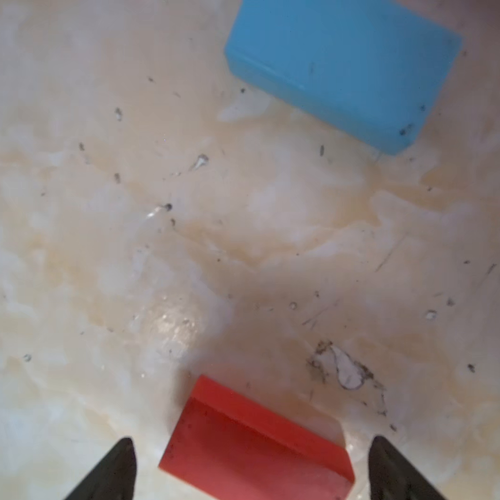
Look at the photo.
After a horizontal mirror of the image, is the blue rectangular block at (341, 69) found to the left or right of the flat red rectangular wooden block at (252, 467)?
left
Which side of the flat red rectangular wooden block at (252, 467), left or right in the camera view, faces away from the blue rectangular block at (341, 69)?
left
